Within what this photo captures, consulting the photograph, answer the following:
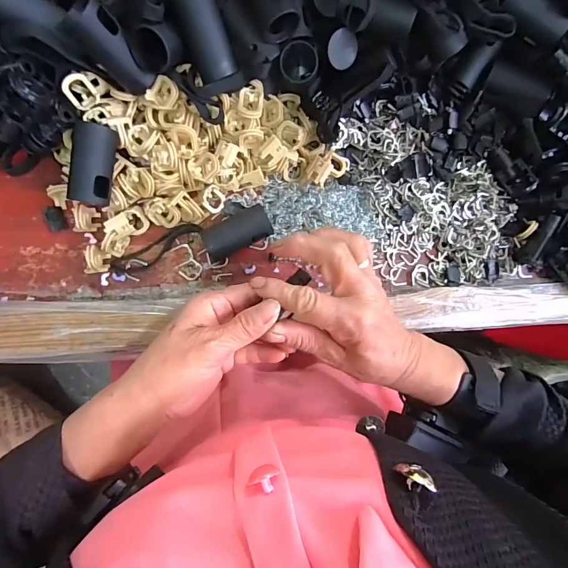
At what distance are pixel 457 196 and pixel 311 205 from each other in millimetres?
155

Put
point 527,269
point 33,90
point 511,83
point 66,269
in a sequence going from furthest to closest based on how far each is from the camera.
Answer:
1. point 527,269
2. point 511,83
3. point 66,269
4. point 33,90

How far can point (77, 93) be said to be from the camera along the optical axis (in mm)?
288

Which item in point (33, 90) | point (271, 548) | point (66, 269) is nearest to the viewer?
point (271, 548)

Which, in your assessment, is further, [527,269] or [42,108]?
[527,269]

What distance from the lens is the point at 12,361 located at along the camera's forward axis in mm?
297

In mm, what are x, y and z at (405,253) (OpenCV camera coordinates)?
(127, -32, 370)

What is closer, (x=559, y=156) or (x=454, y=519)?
(x=454, y=519)

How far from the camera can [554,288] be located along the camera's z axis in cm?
37.9

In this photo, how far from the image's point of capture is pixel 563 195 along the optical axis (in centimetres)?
34.8

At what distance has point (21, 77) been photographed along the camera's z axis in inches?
10.07

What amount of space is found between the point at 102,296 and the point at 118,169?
113mm

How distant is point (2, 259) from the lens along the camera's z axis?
1.009 feet

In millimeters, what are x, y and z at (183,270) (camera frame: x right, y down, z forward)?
(-94, -13, 334)

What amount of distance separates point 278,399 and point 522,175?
0.330m

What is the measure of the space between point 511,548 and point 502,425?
0.360 feet

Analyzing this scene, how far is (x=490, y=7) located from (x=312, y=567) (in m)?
0.412

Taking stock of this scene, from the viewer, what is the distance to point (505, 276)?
0.378 metres

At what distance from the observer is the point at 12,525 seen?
0.192 m

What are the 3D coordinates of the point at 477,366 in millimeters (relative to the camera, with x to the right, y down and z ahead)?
(146, 62, 268)

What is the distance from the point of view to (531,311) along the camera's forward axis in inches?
14.56

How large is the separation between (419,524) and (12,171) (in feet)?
1.283

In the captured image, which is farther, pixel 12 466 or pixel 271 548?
pixel 12 466
